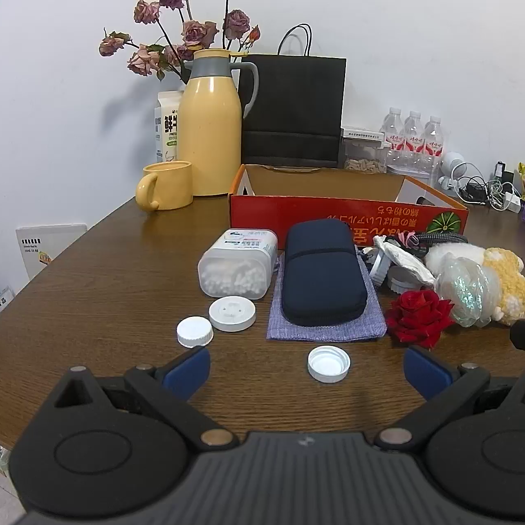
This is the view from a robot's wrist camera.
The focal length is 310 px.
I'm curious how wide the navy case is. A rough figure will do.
71 mm
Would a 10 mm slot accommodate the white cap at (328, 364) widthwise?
no
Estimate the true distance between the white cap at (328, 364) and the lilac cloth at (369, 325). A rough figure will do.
55 mm
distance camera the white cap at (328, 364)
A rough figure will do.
212 mm
